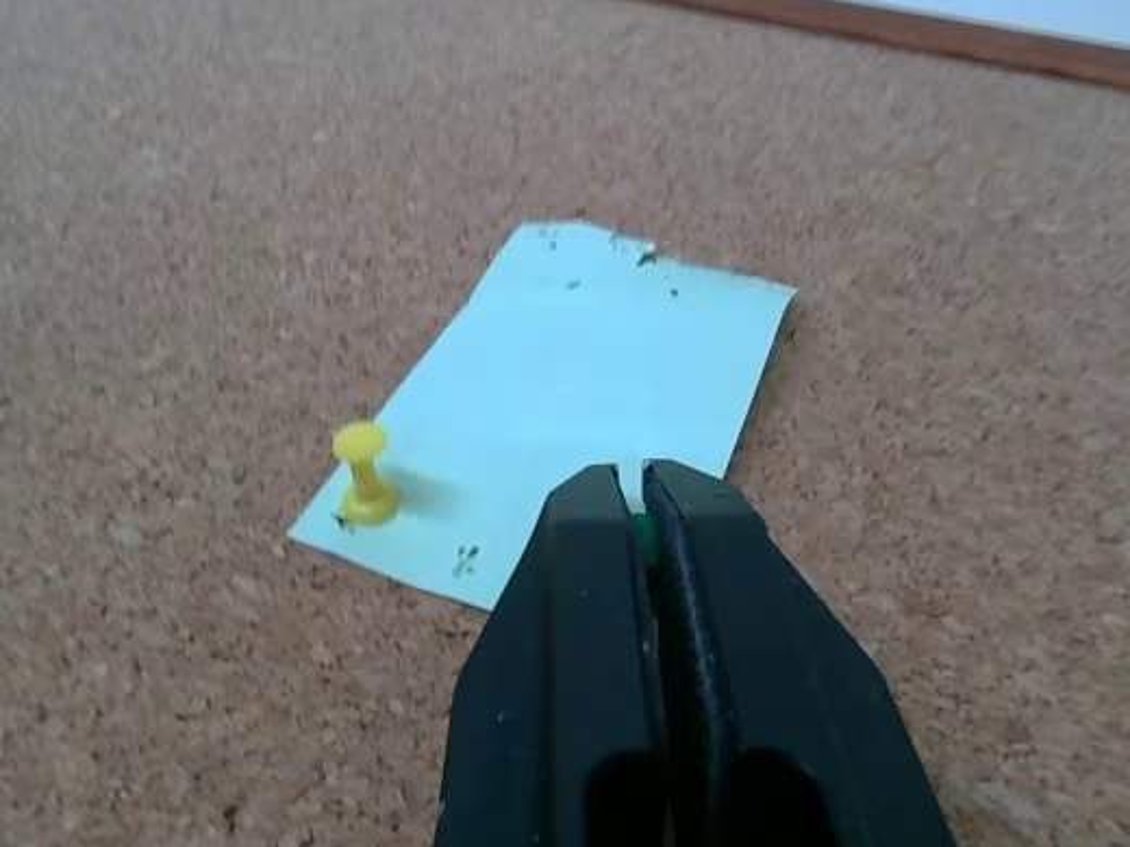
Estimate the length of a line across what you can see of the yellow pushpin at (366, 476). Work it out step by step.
Real size ≈ 1.4 cm
Edges: (361, 421), (371, 525)
Size in pixels = √((371 − 361)² + (525 − 421)²) = 104 px
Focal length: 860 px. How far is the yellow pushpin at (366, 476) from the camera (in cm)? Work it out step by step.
Depth = focal length × real size / size in pixels = 860 × 1.4 / 104 = 11.6 cm
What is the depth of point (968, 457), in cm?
11.9
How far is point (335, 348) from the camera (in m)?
0.139
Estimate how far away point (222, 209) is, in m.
0.168
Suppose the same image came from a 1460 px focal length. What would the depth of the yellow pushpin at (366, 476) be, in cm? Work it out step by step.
Depth = focal length × real size / size in pixels = 1460 × 1.4 / 104 = 19.7 cm
